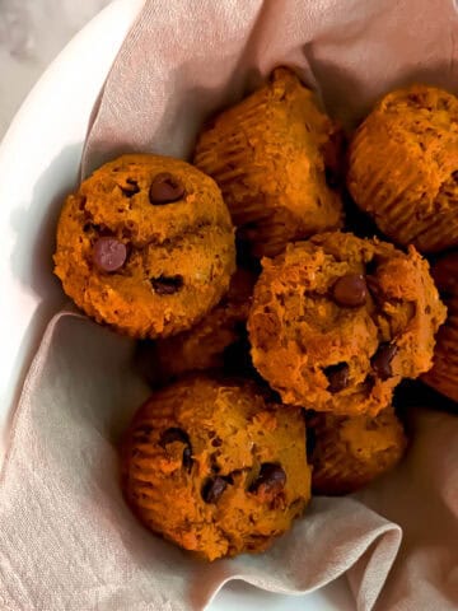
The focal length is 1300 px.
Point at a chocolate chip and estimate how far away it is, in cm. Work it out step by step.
Position in the image: (180, 438)
Edge pixels: (167, 429), (191, 466)
Span in the image = √((191 − 167)² + (466 − 429)²) = 44 px
True span ≈ 1.1 cm
Depth = focal length × true span / span in the image = 1300 × 1.1 / 44 = 32.5 cm
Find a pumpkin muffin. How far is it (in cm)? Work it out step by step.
Position in the image: (342, 321)
Edge pixels: (253, 351), (437, 293)
Span in the image = √((437 − 253)² + (351 − 293)²) = 193 px
True span ≈ 4.8 cm
Depth = focal length × true span / span in the image = 1300 × 4.8 / 193 = 32.3 cm
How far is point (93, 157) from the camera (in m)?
0.351
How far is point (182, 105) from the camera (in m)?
0.370
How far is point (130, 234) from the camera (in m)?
0.332
